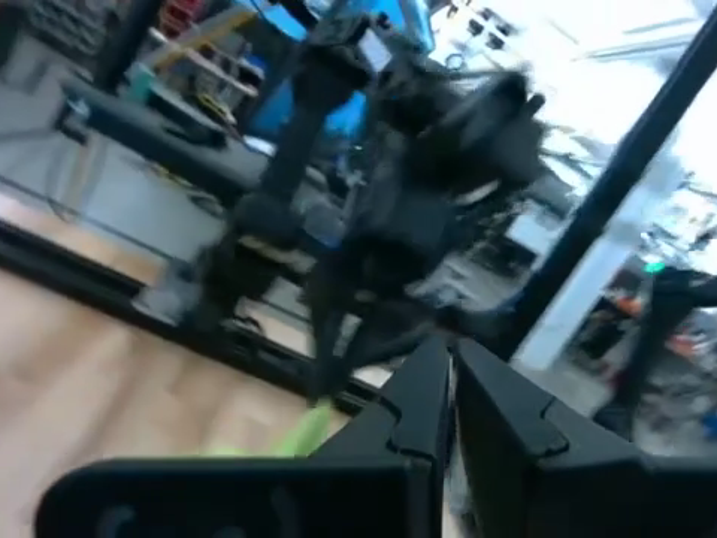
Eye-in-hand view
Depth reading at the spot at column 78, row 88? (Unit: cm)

93.8

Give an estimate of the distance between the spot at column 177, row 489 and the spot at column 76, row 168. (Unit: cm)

133.9

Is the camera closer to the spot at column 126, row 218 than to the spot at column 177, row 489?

no

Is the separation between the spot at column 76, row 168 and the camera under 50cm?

no

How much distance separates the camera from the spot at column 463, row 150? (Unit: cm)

28.8

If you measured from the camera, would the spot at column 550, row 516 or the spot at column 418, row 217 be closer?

spot at column 550, row 516

